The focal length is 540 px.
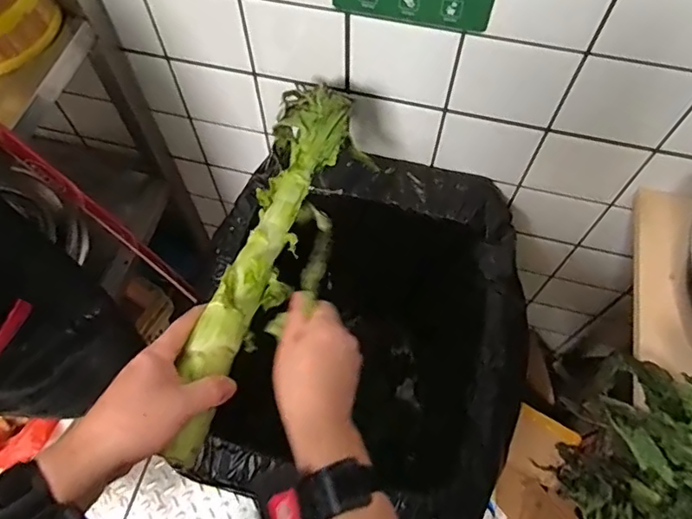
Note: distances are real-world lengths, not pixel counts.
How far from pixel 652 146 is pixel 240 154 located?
2.245ft

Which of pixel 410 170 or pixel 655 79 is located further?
pixel 410 170

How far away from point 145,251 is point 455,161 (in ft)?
1.83

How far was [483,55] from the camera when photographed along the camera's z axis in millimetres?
685

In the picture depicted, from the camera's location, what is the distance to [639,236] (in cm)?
81.7

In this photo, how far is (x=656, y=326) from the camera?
770 mm

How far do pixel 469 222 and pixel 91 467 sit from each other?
661 millimetres

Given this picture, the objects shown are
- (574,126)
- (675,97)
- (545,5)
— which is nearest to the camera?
(545,5)

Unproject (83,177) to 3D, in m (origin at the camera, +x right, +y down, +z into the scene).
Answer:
(-0.561, -0.177, 1.137)

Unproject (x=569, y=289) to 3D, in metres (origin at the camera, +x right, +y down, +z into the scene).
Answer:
(0.475, 0.060, 1.183)

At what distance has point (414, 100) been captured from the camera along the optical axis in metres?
0.79

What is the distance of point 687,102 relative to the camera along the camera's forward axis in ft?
2.21

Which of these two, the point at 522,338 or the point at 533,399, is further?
the point at 533,399

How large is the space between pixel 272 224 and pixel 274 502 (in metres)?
0.26

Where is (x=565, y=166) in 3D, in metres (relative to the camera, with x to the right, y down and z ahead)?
(0.341, -0.146, 0.842)

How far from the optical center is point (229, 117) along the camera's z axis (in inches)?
38.05

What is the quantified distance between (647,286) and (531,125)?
0.926ft

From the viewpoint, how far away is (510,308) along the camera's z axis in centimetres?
85.9

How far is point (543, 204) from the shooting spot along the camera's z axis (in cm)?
94.2

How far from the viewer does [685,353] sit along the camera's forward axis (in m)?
0.73

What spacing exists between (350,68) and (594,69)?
0.32 meters

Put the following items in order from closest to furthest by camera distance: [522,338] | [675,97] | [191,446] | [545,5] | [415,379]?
[191,446] → [545,5] → [675,97] → [522,338] → [415,379]

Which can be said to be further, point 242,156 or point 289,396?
point 242,156
